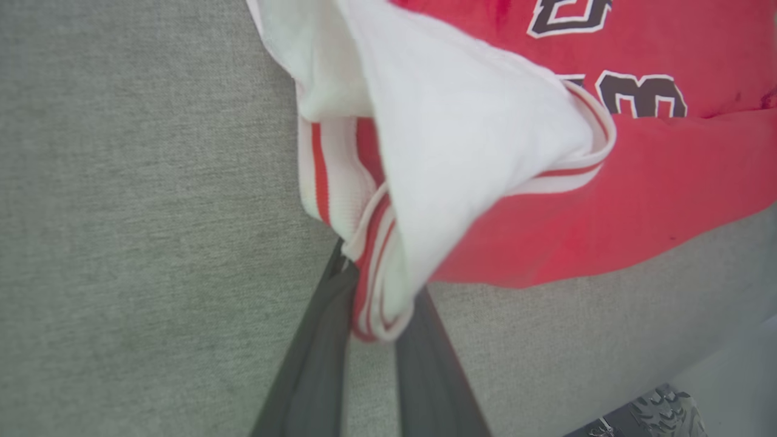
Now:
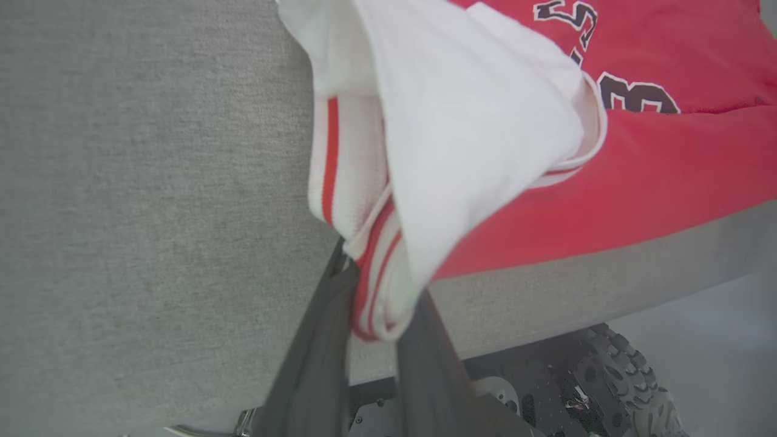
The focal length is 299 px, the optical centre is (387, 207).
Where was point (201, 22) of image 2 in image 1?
[157, 194]
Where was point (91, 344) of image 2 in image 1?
out of view
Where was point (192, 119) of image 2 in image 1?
[162, 317]
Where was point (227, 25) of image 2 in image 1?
[190, 192]
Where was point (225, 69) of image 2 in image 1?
[193, 249]
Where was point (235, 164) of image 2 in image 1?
[219, 359]
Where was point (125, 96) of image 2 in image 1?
[79, 303]
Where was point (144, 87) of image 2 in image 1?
[99, 289]
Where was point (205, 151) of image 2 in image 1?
[182, 352]
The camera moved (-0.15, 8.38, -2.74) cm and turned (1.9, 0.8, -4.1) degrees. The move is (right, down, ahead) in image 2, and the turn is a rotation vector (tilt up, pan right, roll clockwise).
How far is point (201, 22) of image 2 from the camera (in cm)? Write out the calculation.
Same point in image 1: (157, 194)
Lens distortion: small
Without the rotation = (157, 194) rotated by (-1.9, -0.8, 4.1) degrees = (152, 187)
Disparity in y = 187 - 22 = 165 px
Pixels from centre = 187 - 207 = -20 px
Depth = (focal length * move down - pixels from centre * move ahead) / disparity = (299 * 8.38 - (-20) * (-2.74)) / 165 = (2505.62 - 54.8) / 165 = 2450.82 / 165 = 14.9 cm
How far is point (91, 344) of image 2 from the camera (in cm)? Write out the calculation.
Same point in image 1: out of view, so can't triangulate
Depth by eye ≈ 13.1 cm
